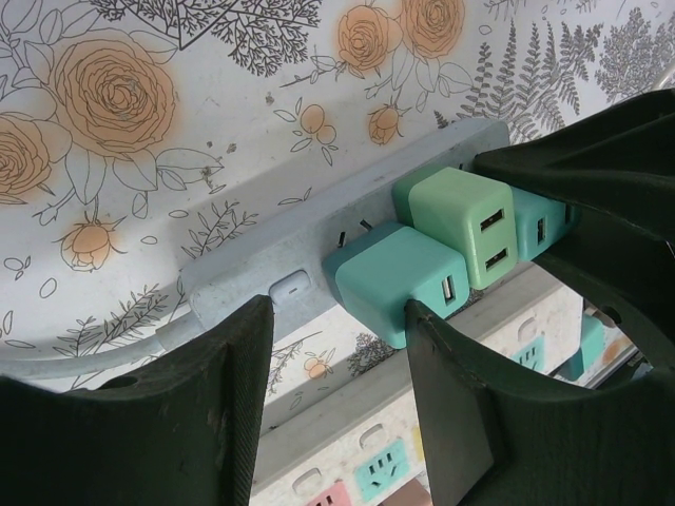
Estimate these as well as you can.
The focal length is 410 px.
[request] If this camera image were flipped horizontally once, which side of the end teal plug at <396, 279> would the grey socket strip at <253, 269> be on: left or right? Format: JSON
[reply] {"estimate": "right"}
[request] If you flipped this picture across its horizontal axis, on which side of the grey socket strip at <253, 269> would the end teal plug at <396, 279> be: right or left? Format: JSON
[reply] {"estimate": "right"}
